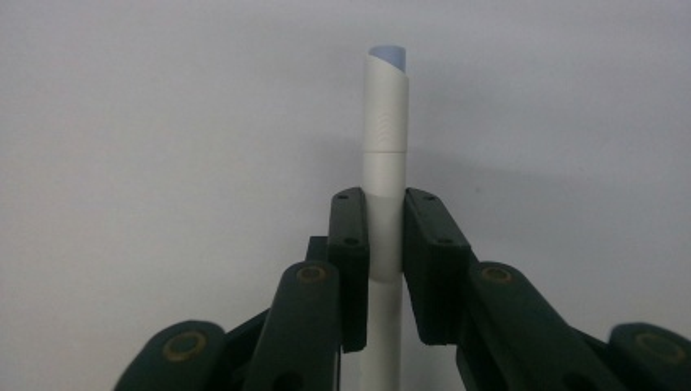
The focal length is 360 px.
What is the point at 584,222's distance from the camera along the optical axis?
0.136m

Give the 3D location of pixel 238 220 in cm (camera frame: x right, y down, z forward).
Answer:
(-4.4, 1.1, 14.6)

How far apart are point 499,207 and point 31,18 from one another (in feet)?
0.698

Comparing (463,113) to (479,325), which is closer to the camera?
(479,325)

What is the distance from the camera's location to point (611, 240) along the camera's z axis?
0.135 m

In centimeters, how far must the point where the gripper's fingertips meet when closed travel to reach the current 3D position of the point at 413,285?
3.2

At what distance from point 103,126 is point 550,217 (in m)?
0.187

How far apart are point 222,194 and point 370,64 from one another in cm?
8.7

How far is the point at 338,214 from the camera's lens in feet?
0.287

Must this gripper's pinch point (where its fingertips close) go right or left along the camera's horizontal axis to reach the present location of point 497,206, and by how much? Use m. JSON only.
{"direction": "right", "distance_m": 0.051}

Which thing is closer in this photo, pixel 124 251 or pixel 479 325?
pixel 479 325

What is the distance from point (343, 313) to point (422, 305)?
1.8 centimetres

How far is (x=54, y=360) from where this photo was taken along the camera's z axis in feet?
0.496

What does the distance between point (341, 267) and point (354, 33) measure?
0.348ft

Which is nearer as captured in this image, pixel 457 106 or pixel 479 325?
pixel 479 325

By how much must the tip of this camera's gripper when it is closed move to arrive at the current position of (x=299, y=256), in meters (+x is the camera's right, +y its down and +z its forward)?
(-0.028, 0.018, 0.032)

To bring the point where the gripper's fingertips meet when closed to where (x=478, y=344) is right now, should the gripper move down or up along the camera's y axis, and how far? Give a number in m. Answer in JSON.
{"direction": "down", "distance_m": 0.022}

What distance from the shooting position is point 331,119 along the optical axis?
0.470ft

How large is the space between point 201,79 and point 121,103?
0.120 feet

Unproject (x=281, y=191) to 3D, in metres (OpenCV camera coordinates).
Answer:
(-0.026, -0.002, 0.145)

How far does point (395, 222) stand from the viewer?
0.313ft

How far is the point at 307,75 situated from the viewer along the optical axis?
144 mm

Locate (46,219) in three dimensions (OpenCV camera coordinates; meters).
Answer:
(-0.129, 0.010, 0.152)

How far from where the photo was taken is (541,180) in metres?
0.137

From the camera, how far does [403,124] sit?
0.303 feet
